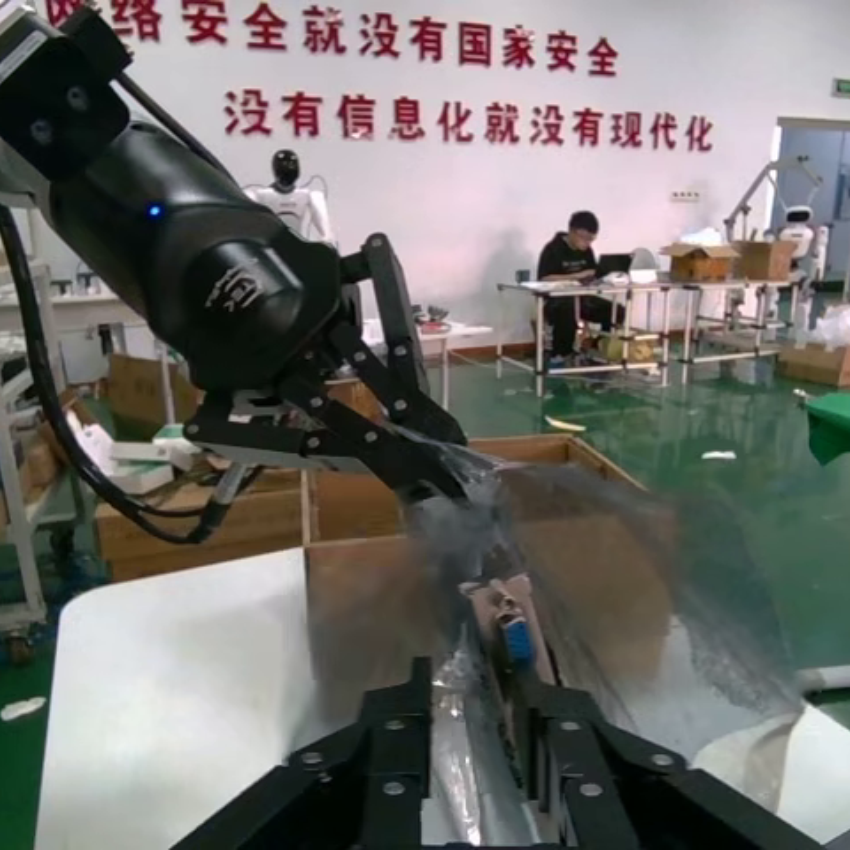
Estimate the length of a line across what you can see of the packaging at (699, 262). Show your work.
Actual size: about 38.5 cm
Edge pixels: (672, 262), (732, 262)
Size in the image = 732 - 672 = 60 px
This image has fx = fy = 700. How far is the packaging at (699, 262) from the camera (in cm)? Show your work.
Depth = focal length * actual size / size in the image = 700 * 38.5 / 60 = 449.2 cm
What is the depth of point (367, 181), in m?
4.852
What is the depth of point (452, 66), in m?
4.813
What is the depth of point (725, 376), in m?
5.028
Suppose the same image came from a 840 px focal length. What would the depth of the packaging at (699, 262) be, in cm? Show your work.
Depth = focal length * actual size / size in the image = 840 * 38.5 / 60 = 539.0 cm
